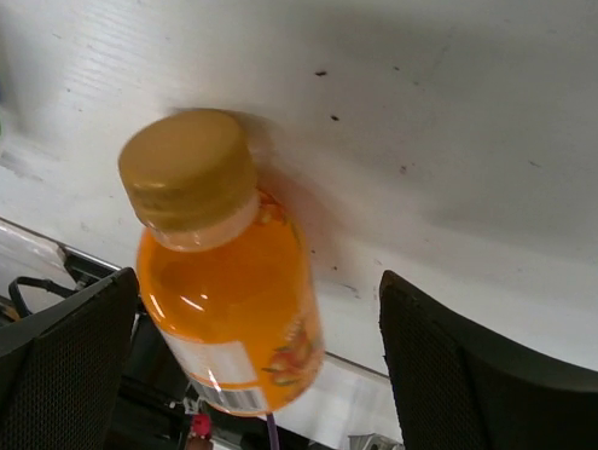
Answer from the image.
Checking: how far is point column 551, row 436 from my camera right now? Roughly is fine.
around 55 mm
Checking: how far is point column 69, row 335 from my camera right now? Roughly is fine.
around 99 mm
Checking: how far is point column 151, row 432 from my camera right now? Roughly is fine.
around 316 mm
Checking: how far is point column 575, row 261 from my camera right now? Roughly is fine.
around 158 mm
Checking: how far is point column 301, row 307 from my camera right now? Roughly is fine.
around 163 mm
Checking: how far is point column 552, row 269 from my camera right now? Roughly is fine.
around 165 mm
